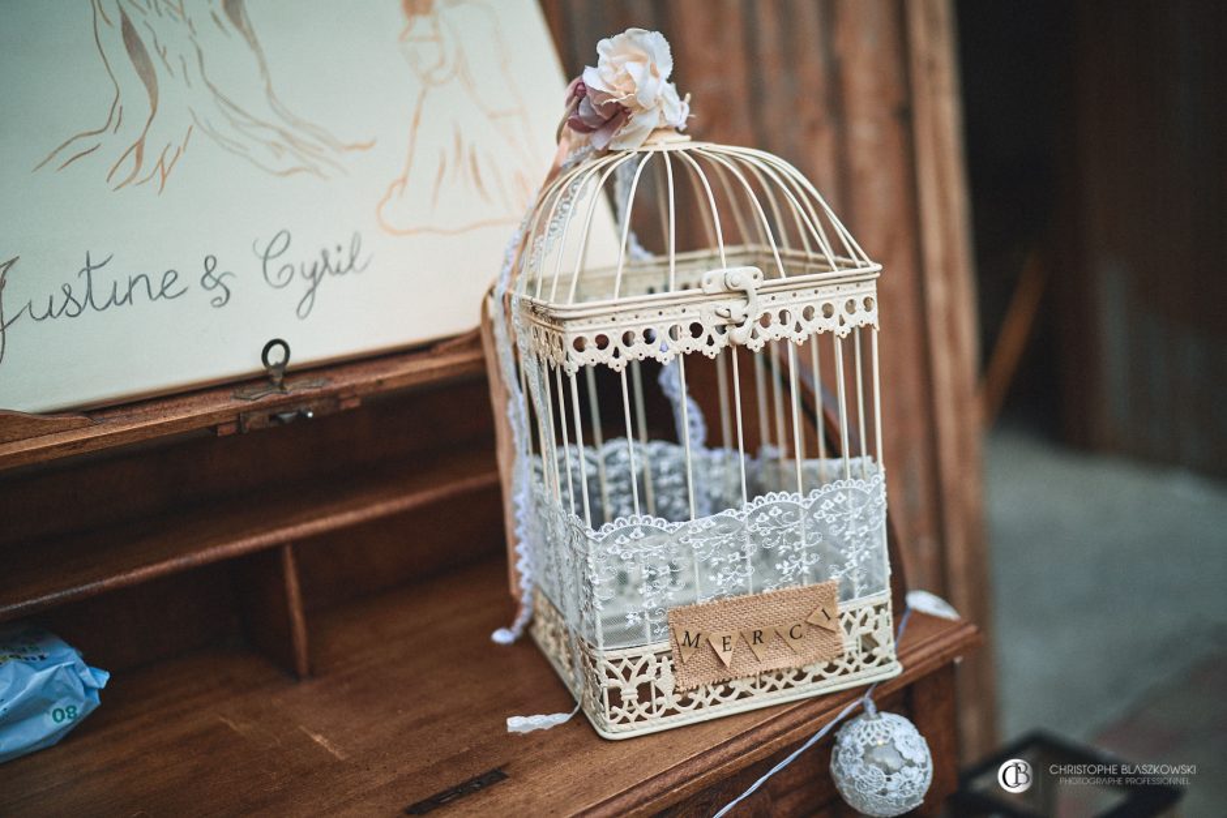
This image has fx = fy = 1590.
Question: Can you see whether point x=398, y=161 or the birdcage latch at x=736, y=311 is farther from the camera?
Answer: Point x=398, y=161 is further.

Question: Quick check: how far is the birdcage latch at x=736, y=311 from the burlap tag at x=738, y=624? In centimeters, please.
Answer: ~15.4 cm

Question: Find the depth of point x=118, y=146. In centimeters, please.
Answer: That's 82.1 cm.

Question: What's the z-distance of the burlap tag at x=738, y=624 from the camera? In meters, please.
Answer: It's about 0.782 m away.

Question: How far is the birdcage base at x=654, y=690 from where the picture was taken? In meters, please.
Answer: Maybe 0.778 m.

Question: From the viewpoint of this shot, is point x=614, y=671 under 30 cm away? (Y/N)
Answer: N

